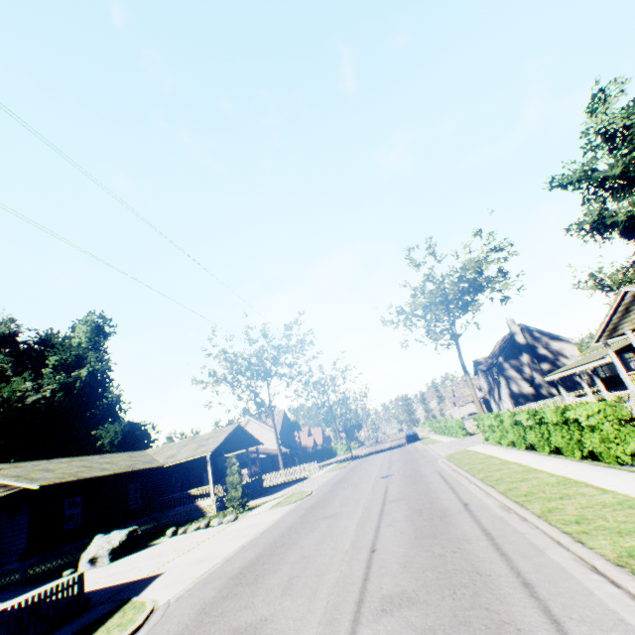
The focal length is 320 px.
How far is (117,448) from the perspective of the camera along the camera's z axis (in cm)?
6088

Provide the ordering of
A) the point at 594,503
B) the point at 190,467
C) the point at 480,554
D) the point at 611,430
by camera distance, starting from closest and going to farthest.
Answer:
the point at 480,554 < the point at 594,503 < the point at 611,430 < the point at 190,467

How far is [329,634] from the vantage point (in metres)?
4.93

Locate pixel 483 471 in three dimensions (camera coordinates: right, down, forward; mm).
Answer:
(6813, 6325, 13016)

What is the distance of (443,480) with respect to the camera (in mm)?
14031

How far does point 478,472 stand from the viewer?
42.9 feet

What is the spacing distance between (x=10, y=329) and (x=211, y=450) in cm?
3237

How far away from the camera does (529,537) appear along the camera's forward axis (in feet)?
21.0

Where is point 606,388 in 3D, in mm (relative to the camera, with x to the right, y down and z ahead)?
(26730, 6556, 29344)

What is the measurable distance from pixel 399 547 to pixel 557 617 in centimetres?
423

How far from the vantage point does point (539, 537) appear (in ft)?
20.7

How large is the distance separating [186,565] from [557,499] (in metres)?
11.8

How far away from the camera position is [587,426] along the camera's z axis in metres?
9.88

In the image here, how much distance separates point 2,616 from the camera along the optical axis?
7441mm

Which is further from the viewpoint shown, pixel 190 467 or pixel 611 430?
pixel 190 467

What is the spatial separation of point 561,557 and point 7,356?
51586 mm

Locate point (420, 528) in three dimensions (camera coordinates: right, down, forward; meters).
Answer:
(2.79, 5.73, 8.63)

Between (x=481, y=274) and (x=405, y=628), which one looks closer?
(x=405, y=628)

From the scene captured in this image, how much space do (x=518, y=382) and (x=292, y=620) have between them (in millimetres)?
45787

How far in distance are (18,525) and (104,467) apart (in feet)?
18.6

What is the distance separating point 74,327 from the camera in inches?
1807

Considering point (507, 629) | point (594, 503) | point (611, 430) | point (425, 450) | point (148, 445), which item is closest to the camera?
point (507, 629)

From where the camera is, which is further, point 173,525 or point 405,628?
point 173,525
